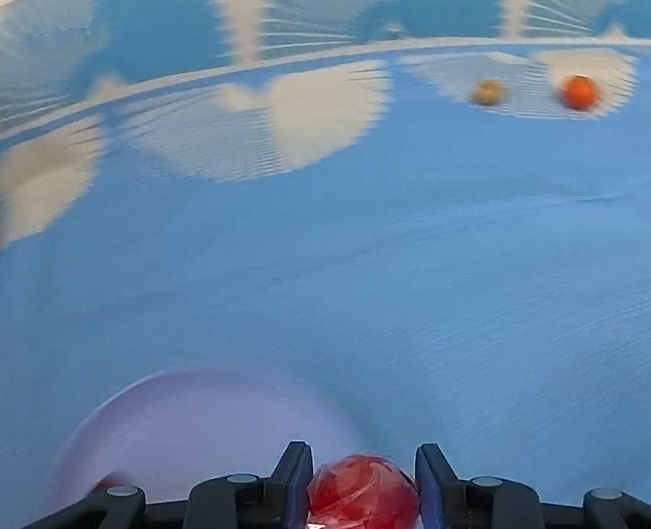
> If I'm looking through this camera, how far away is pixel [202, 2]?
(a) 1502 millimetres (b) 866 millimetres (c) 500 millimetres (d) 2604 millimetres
c
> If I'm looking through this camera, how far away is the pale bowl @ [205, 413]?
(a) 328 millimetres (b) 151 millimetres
a
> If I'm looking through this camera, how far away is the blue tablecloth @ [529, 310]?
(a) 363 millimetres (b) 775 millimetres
a
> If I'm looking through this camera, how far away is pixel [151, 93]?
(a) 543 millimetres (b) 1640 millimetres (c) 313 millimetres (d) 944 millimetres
a
